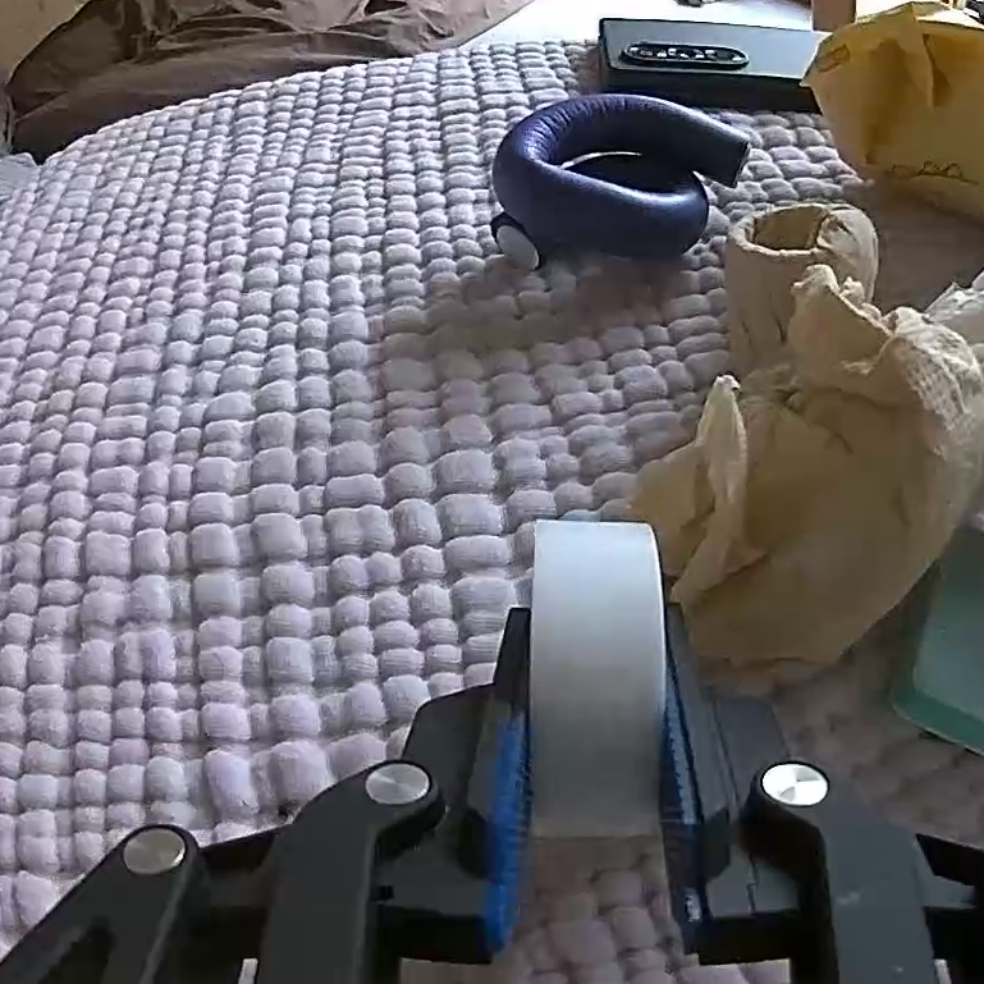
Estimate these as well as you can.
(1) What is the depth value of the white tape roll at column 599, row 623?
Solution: About 9.2 cm from the camera.
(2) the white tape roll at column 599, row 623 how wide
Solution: About 1.6 cm across.
